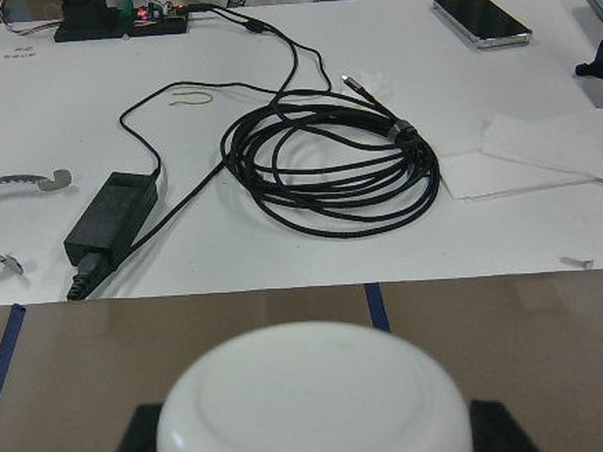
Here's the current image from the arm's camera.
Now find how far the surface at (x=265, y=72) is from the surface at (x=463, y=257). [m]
0.399m
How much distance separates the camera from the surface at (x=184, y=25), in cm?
93.2cm
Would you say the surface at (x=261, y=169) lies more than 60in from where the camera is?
no
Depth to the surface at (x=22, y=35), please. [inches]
37.4in
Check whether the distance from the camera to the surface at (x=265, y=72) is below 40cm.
no
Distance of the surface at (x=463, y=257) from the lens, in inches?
22.1in
